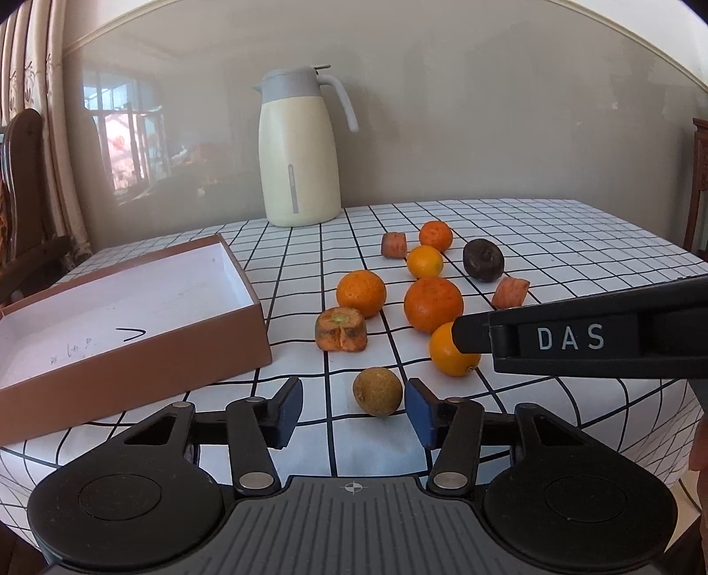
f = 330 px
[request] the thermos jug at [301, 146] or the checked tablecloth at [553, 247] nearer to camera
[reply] The checked tablecloth
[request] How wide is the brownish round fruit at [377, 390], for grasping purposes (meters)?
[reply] 0.027 meters
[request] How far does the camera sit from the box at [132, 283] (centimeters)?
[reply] 32.4 centimeters
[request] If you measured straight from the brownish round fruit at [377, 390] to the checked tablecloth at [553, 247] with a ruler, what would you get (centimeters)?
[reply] 35.5 centimeters
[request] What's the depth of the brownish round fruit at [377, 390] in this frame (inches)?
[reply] 6.4 inches
